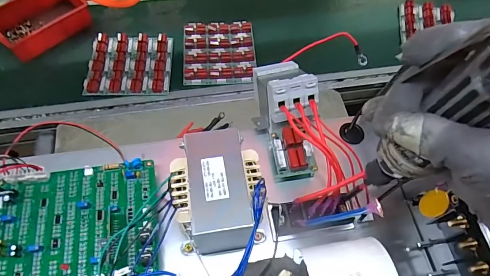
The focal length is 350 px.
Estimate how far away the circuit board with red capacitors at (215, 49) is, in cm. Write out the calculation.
Opposite edges: (183, 53), (255, 53)
True span ≈ 16.9 cm
Span in pixels = 255 - 183 = 72 px
Distance from the camera = focal length * true span / span in pixels = 350 * 16.9 / 72 = 82.2 cm
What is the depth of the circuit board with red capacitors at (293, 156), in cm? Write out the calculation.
Opposite edges: (287, 124), (297, 179)
True span ≈ 6.3 cm
Span in pixels = sqrt((297 - 287)^2 + (179 - 124)^2) = 56 px
Distance from the camera = focal length * true span / span in pixels = 350 * 6.3 / 56 = 39.4 cm
